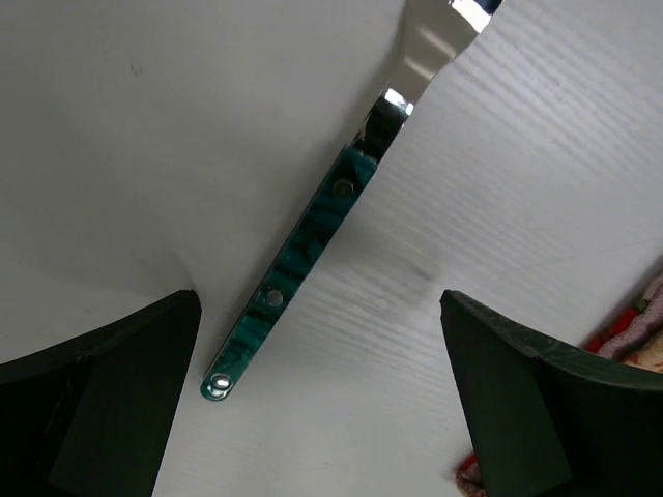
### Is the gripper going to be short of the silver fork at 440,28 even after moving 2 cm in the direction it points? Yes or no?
Yes.

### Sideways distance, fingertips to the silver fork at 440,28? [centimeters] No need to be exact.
Seen from the wrist camera, the silver fork at 440,28 is offset from the fingertips by 4 cm to the right.

